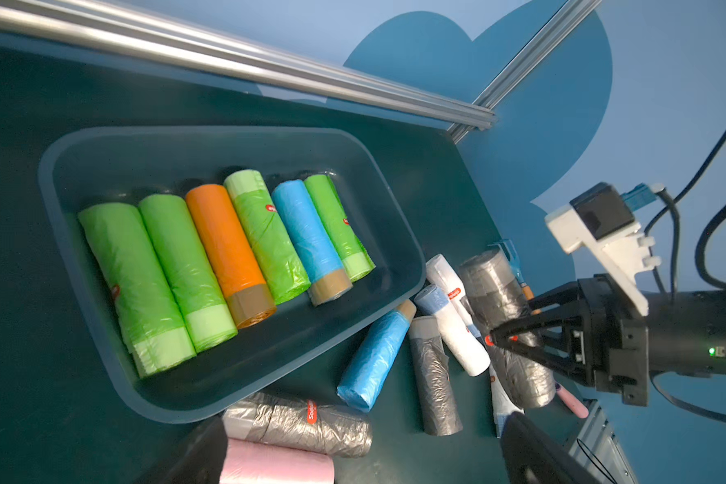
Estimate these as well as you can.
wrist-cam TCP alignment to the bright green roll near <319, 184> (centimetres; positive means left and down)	(+5.6, -1.0)
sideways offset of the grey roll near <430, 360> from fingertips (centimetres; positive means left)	-9.5
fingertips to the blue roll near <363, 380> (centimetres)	22.9
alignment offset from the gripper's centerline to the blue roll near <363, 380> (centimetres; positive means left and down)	(-0.2, +16.4)
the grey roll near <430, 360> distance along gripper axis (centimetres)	21.7
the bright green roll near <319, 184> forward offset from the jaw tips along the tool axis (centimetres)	30.5
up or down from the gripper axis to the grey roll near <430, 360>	down
